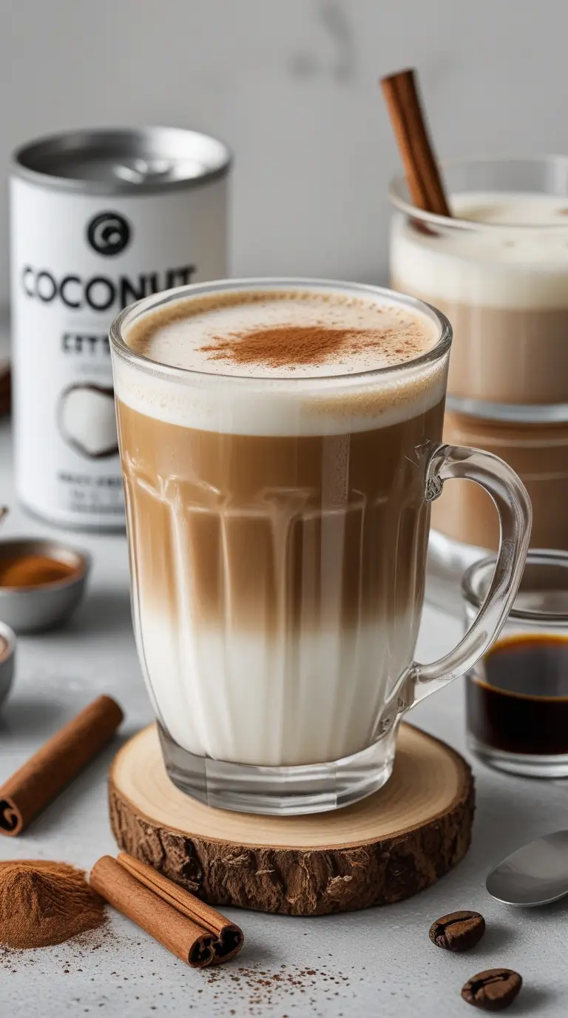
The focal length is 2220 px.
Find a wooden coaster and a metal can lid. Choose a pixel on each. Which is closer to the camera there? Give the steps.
Wooden coaster: pixel (302, 844), depth ≈ 51.8 cm
Metal can lid: pixel (122, 160), depth ≈ 72.5 cm
Comparison: 51.8 < 72.5
Closer to the camera: wooden coaster
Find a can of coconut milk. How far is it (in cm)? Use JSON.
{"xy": [80, 286], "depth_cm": 69.2}
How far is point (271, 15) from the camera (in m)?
0.96
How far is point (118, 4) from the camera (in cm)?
94.2
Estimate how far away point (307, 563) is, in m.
0.51
